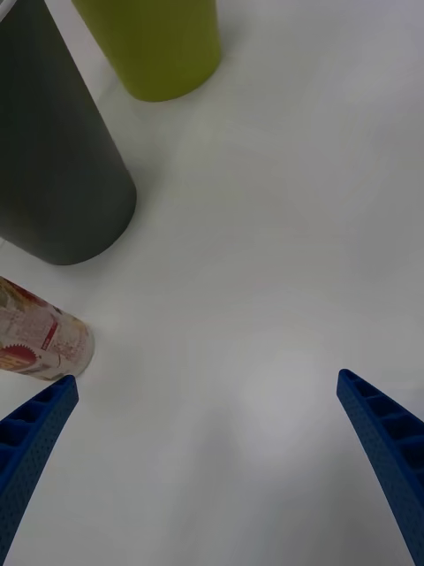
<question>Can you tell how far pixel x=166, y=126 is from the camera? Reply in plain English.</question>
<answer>That's 46.8 centimetres.</answer>
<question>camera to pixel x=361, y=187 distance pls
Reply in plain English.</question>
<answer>Close to 36.0 centimetres.</answer>
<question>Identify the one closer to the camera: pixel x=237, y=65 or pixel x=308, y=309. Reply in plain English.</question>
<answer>It looks like pixel x=308, y=309 is nearer.</answer>
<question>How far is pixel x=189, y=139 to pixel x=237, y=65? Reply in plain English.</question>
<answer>Around 14.0 centimetres.</answer>
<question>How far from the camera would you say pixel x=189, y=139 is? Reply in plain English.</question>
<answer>Depth: 44.7 centimetres.</answer>
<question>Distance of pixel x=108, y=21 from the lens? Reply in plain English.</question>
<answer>That's 39.0 centimetres.</answer>
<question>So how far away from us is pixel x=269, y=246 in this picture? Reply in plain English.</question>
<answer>Around 35.8 centimetres.</answer>
